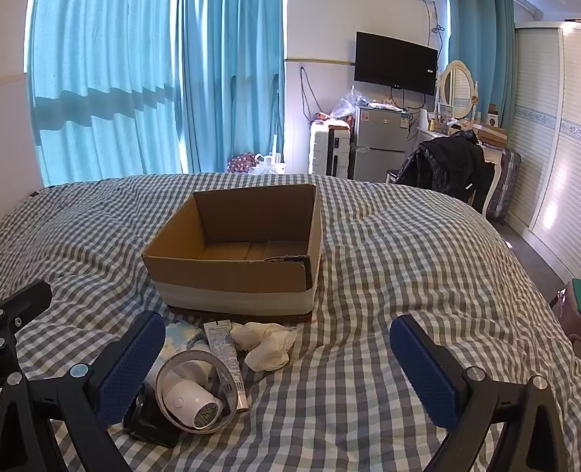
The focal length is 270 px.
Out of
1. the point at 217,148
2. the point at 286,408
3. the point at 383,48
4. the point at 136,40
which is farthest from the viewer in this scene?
the point at 217,148

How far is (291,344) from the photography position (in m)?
0.264

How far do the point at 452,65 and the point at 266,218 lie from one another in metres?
2.385

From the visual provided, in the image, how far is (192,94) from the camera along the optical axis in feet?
6.712

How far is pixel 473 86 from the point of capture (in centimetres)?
174.0

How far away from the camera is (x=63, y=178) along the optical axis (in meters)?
0.909

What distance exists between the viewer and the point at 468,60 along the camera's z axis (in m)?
1.650

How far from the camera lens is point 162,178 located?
2.373 feet

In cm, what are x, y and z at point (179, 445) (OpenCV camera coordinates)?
(-10.2, 19.9, 18.3)

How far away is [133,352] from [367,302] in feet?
1.107

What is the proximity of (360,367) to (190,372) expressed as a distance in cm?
17.9

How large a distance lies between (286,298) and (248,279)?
0.170 feet

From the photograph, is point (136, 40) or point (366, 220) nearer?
point (366, 220)

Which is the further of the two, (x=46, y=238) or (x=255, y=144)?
(x=255, y=144)

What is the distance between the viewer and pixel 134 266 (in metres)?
0.432

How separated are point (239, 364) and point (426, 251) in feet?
1.091

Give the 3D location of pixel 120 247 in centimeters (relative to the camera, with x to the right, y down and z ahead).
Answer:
(-33.4, 2.3, 45.7)

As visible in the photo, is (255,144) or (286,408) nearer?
(286,408)

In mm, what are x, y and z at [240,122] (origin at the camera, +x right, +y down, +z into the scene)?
(-444, -1022, 2266)

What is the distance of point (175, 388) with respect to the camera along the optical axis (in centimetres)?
21.7

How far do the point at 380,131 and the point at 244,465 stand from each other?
201.4cm

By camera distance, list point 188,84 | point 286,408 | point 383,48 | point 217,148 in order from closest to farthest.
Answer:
point 286,408 < point 383,48 < point 188,84 < point 217,148

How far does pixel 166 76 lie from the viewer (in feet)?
5.753
